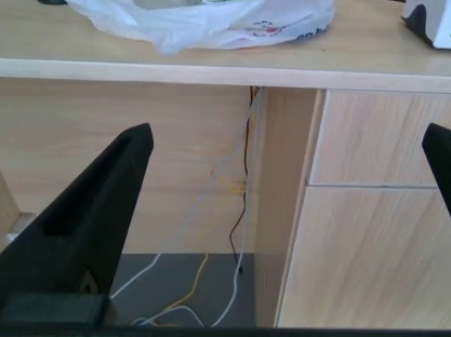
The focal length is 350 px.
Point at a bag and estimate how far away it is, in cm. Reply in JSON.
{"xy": [189, 18], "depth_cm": 29.7}
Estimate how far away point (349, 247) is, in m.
0.53
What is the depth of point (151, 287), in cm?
115.3
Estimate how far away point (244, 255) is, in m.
1.23
